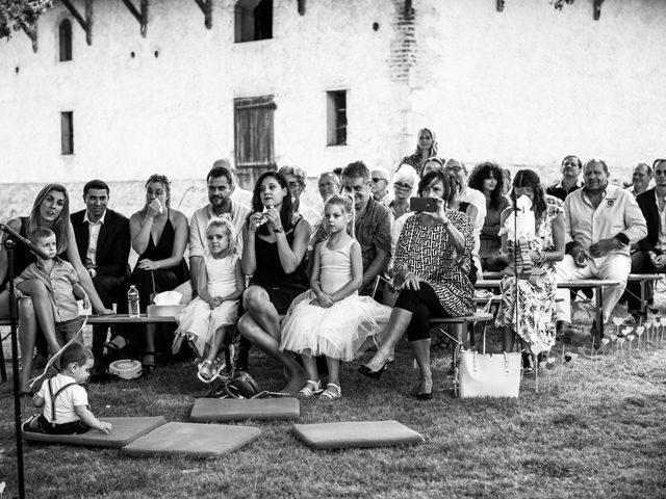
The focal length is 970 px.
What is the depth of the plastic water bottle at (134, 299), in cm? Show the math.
Edges: (132, 285), (134, 317)
True size ≈ 23.3 cm
Size in pixels = √((134 − 132)² + (317 − 285)²) = 32 px
Depth = focal length × true size ÷ size in pixels = 970 × 23.3 ÷ 32 = 706.3 cm
